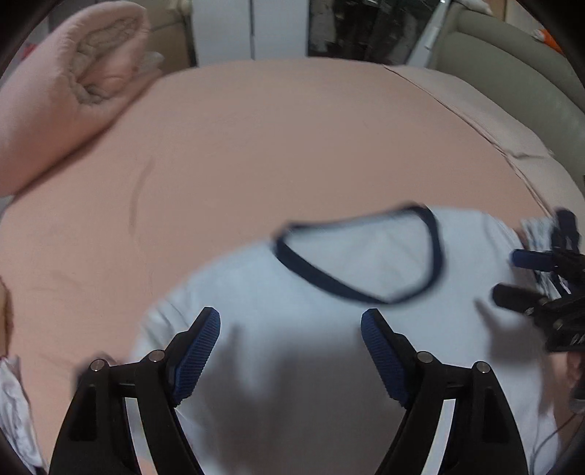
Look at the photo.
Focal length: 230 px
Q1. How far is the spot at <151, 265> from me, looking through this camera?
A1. about 21.4 centimetres

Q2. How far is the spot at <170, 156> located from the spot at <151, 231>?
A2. about 16.2 centimetres

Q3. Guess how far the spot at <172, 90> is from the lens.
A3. about 53.6 centimetres

